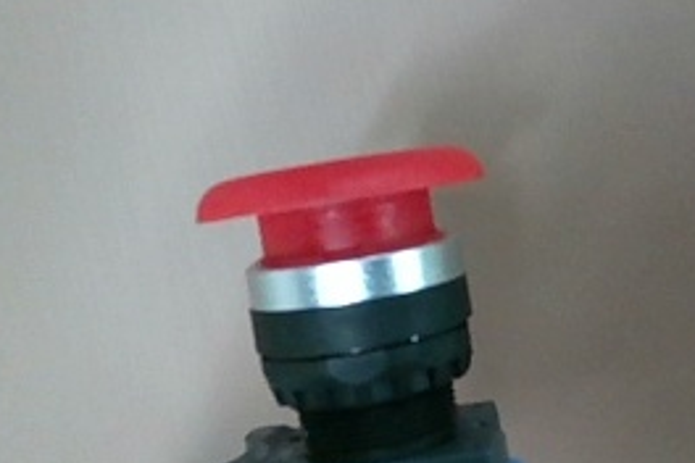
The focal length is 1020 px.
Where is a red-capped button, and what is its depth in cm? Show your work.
Location: (338, 209)
Opposite edges: (336, 162), (350, 256)
Size in pixels = √((350 − 336)² + (256 − 162)²) = 95 px
Actual size ≈ 1.2 cm
Depth = focal length × actual size ÷ size in pixels = 1020 × 1.2 ÷ 95 = 12.9 cm
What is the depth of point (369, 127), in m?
0.220
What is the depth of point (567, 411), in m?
0.230
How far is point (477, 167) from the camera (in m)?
0.139
